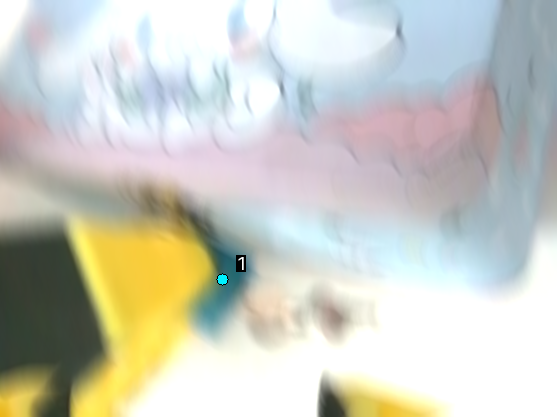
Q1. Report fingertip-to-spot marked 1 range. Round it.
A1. Close to 9cm.

